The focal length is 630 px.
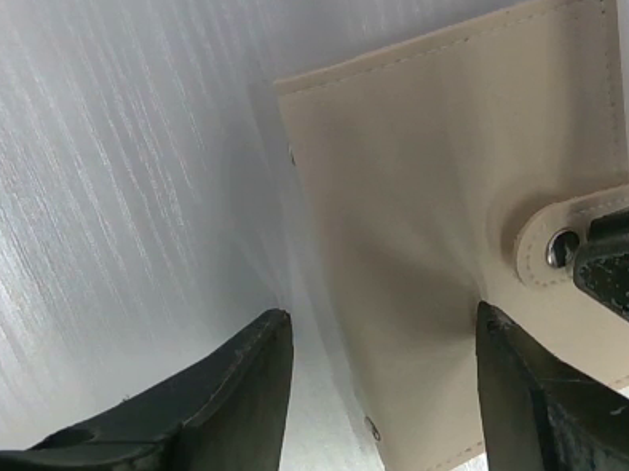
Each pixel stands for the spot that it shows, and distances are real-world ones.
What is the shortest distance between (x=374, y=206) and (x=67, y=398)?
83 millimetres

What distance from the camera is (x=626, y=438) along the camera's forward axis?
2.70 inches

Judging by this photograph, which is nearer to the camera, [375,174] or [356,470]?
[375,174]

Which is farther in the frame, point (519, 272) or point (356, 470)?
point (356, 470)

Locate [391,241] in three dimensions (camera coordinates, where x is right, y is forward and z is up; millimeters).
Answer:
(17, 138, -1)

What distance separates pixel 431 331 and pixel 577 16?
0.078 meters

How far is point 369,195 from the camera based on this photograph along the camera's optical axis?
0.134 m

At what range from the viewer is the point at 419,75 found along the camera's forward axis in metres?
0.128

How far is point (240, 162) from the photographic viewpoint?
14.0cm

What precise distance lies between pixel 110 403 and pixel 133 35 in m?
0.083

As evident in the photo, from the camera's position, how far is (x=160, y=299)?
5.72 inches

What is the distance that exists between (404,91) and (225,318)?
0.067 m

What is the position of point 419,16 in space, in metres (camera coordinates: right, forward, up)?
(0.023, 0.138, 0.049)

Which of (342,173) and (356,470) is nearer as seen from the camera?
(342,173)

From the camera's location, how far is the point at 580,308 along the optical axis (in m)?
0.153

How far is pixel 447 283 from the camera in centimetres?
14.3

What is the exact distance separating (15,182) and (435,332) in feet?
0.317

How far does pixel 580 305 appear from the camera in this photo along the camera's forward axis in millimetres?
153

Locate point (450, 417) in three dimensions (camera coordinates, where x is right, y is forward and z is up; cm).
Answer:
(3.5, 15.6, -4.7)

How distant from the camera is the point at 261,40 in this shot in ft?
0.437

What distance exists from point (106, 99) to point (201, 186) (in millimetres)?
26
